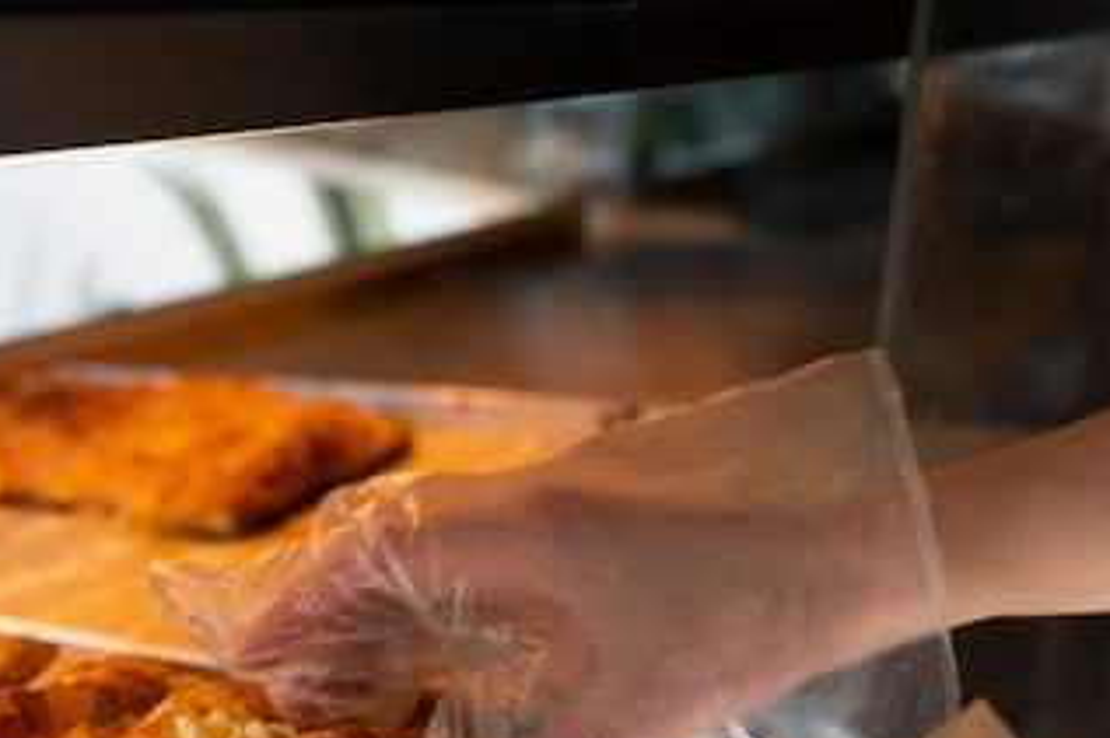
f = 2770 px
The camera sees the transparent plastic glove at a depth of 73.9 centimetres.
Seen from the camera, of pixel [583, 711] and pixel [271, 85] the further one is pixel [583, 711].
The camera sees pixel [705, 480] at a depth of 76.0 centimetres.
